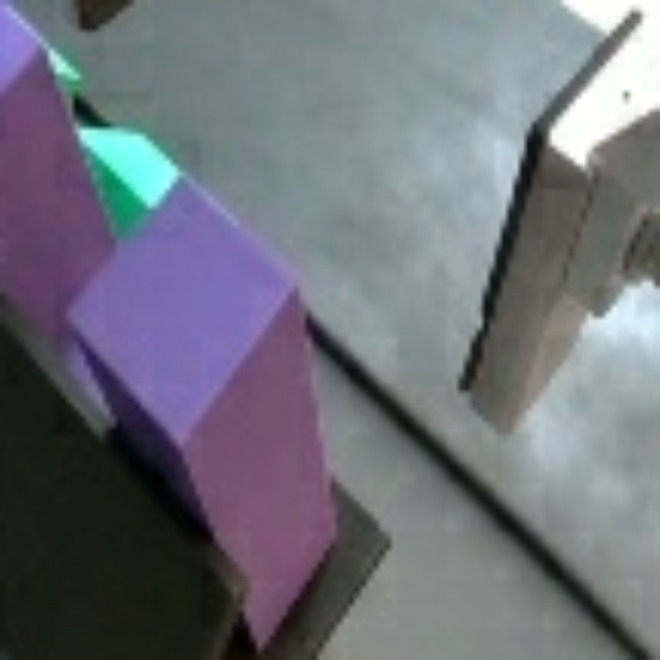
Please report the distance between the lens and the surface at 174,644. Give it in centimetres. 18.4 centimeters.
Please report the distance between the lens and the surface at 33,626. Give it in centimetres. 20.2 centimeters.
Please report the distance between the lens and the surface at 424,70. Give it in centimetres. 48.8 centimeters.
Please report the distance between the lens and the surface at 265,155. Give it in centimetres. 47.1 centimeters.
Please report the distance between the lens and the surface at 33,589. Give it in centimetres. 20.2 centimeters.
